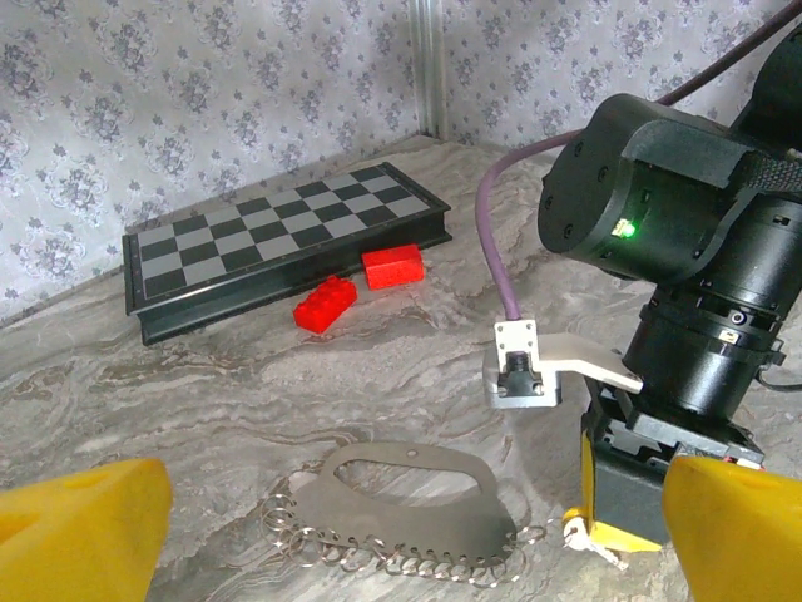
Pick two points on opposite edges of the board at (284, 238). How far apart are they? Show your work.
True size ≈ 35.1 cm
Opposite edges: (127, 293), (425, 190)
Apparent size = √((425 - 127)² + (293 - 190)²) = 315 px
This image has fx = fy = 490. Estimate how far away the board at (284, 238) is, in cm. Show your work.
Depth = focal length × true size / apparent size = 490 × 35.1 / 315 = 54.6 cm
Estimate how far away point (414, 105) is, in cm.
92.6
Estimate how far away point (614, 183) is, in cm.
18.6
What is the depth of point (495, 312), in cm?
47.6
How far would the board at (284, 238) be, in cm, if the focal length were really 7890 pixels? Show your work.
Depth = focal length × true size / apparent size = 7890 × 35.1 / 315 = 879.2 cm
